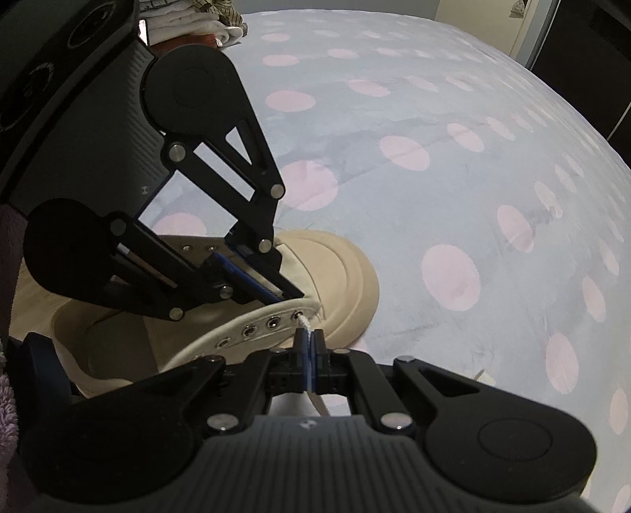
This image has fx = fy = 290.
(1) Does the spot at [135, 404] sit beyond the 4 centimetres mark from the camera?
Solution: yes
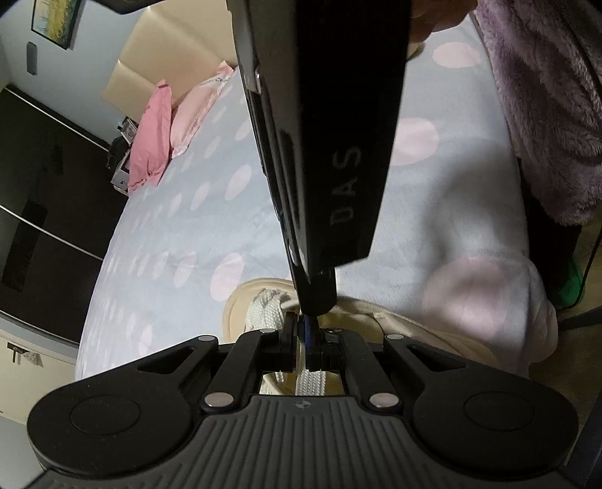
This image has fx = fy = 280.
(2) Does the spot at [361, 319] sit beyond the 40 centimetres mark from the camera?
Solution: no
